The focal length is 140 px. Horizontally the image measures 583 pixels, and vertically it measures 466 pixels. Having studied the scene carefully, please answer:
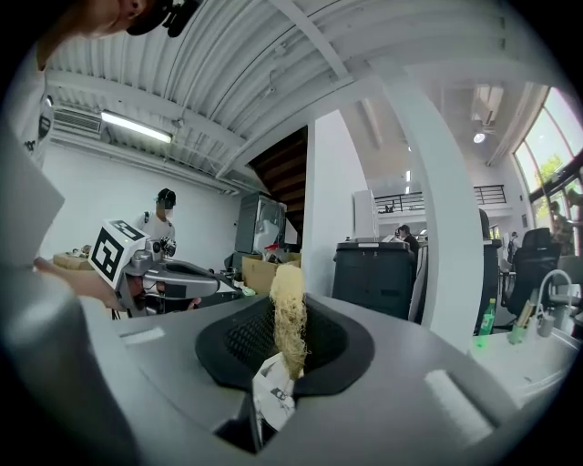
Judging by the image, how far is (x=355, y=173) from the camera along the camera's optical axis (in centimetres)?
233.5

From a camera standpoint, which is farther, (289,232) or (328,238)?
(289,232)

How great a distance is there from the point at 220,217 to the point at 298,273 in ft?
11.831

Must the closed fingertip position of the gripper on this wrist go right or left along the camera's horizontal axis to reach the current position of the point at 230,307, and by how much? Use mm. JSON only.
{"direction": "left", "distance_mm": 32}

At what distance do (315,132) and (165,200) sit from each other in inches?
64.28

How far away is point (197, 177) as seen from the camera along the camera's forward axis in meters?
2.438

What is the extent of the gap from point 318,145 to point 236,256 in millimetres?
1799

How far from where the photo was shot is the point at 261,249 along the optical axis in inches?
69.15

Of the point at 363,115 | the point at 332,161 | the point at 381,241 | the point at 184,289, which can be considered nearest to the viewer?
the point at 184,289

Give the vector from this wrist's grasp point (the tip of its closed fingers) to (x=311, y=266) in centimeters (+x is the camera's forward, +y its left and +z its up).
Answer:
(94.1, -17.1, -25.1)

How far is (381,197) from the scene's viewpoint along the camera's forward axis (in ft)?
17.038

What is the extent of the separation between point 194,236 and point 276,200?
2.164 m

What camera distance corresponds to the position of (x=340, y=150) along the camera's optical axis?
1795 mm

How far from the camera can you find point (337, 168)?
1.607 meters

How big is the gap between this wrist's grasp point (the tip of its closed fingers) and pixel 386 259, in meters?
0.921

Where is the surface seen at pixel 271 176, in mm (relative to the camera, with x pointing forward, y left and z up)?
(2389, 364, 936)

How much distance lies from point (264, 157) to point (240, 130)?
59.5 centimetres

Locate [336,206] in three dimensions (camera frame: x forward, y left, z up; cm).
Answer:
(147.0, -50.4, 23.8)

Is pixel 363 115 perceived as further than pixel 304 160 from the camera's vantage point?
Yes

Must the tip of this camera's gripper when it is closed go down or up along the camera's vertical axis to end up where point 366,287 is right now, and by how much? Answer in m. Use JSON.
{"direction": "down", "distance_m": 0.342}

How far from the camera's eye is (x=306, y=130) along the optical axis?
160.1 centimetres

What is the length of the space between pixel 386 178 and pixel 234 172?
5135 mm

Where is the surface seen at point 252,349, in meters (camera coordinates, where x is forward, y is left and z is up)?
(0.070, 0.025, -0.080)

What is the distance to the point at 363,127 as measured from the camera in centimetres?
278.5

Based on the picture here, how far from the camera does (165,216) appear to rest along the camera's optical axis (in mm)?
1127

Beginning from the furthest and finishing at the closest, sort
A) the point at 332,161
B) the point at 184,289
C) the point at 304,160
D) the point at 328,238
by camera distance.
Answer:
the point at 304,160, the point at 332,161, the point at 328,238, the point at 184,289

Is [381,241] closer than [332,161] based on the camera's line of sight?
Yes
